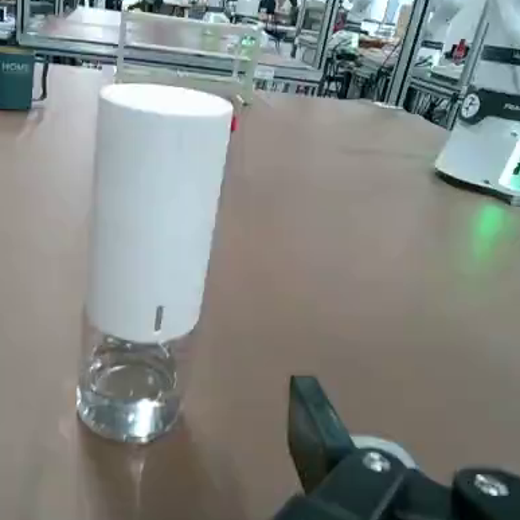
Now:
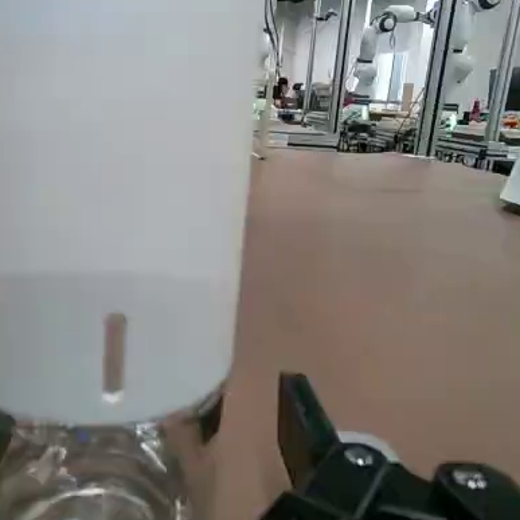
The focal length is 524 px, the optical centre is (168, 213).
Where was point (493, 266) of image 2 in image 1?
[400, 232]
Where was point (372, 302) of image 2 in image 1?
[302, 260]
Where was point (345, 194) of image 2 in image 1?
[310, 152]
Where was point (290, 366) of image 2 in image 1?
[239, 304]
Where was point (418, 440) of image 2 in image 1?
[302, 351]
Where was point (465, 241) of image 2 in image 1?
[389, 207]
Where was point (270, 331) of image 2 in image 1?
[229, 279]
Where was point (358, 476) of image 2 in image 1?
on the gripper
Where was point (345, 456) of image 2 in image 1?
on the gripper
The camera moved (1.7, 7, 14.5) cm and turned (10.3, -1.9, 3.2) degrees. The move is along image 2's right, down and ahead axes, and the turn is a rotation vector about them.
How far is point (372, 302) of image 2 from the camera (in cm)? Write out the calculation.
In image 1: (302, 260)
Lens distortion: small
Without the rotation = (302, 260) rotated by (-10.3, 1.9, -3.2) degrees = (331, 350)
Parallax in y = 350 - 302 = 48 px
Pixels from centre = 350 - 213 = 137 px
Depth = (focal length * move down - pixels from centre * move ahead) / parallax = (524 * 7 - 137 * 14.5) / 48 = (3668 - 1986.5) / 48 = 1681.5 / 48 = 35.0 cm
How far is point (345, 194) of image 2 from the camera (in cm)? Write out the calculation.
In image 1: (310, 152)
Lens distortion: small
Without the rotation = (310, 152) rotated by (-10.3, 1.9, -3.2) degrees = (327, 238)
Parallax in y = 238 - 194 = 44 px
Pixels from centre = 238 - 213 = 25 px
Depth = (focal length * move down - pixels from centre * move ahead) / parallax = (524 * 7 - 25 * 14.5) / 44 = (3668 - 362.5) / 44 = 3305.5 / 44 = 75.1 cm
